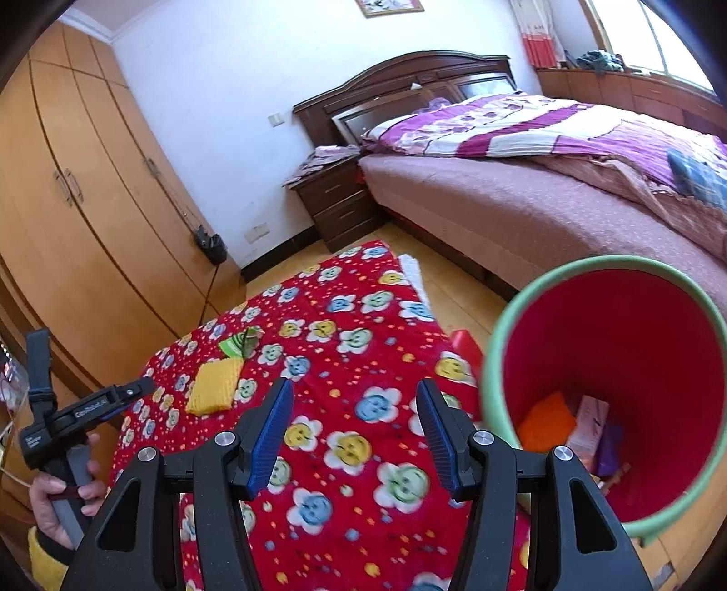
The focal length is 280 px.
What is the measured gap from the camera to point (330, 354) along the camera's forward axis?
0.291 metres

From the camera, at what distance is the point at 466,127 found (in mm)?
1174

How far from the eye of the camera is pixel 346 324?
1.034 ft

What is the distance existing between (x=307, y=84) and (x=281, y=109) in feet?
0.849

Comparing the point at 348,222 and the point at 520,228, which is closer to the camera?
the point at 520,228

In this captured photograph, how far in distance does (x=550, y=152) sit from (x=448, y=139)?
594 millimetres

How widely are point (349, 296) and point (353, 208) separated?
4.737 ft

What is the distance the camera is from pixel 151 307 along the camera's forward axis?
766 mm

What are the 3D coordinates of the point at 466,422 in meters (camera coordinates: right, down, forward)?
(0.037, 0.037, 0.084)

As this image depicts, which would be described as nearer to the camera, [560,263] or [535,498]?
[535,498]

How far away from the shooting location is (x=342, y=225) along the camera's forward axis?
1699 millimetres

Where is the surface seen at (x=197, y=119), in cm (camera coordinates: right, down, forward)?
(-106.1, -127.6, 131.7)

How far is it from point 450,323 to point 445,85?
1930 millimetres

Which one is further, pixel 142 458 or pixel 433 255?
pixel 433 255

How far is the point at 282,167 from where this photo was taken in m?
1.701

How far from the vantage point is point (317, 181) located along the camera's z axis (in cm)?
151.9

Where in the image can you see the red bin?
(636, 346)

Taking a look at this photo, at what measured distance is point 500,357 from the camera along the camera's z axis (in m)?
0.179
